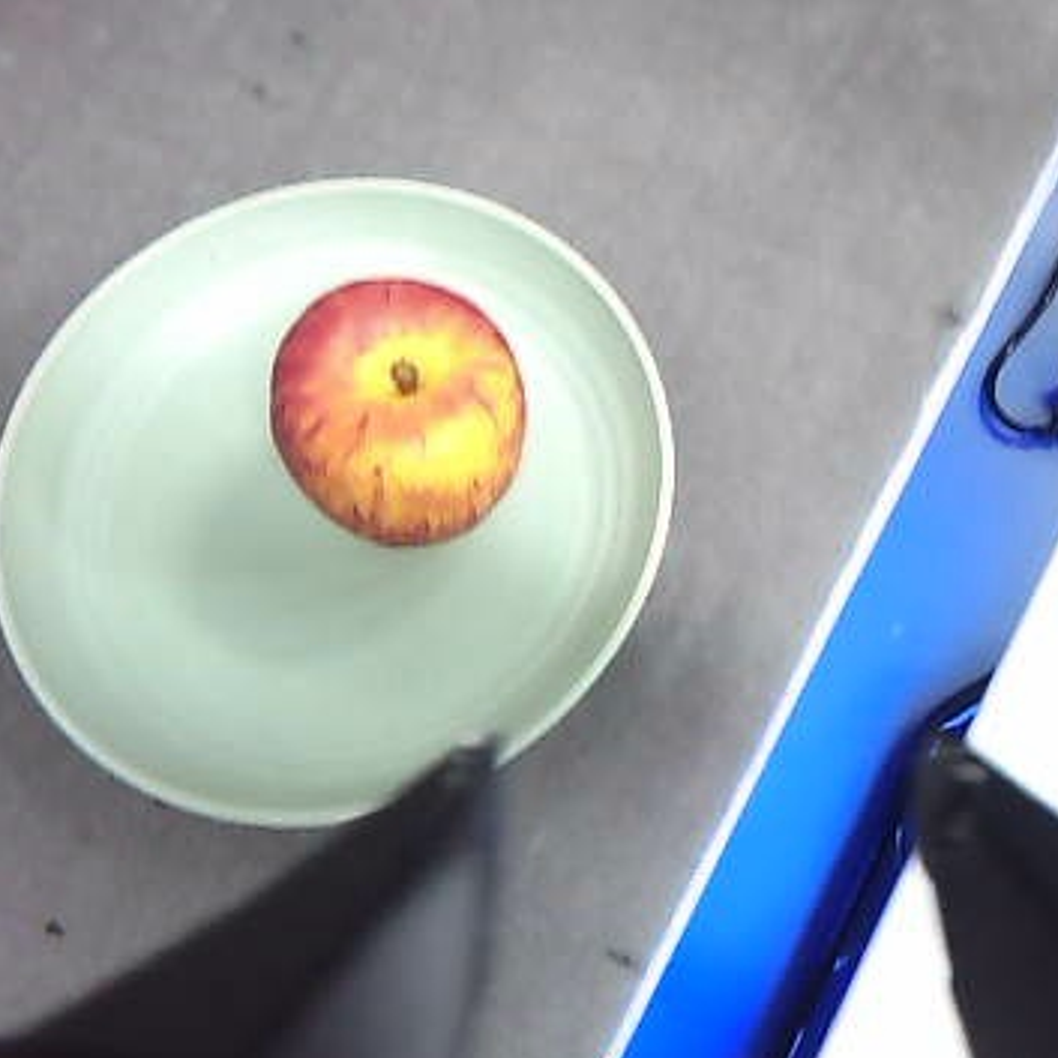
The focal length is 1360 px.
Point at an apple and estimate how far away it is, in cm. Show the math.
Location: (400, 412)
Endpoints: (398, 280), (398, 543)
Span in the image = 543 - 280 = 263 px
Actual span ≈ 7.2 cm
Depth = focal length · actual span / span in the image = 1360 · 7.2 / 263 = 37.2 cm
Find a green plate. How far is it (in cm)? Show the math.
Location: (265, 666)
Endpoints: (0, 624), (653, 368)
Span in the image = √((653 - 0)² + (624 - 368)²) = 701 px
Actual span ≈ 20.0 cm
Depth = focal length · actual span / span in the image = 1360 · 20.0 / 701 = 38.8 cm
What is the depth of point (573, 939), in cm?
38.0
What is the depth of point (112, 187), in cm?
46.4
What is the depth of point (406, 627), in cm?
40.8
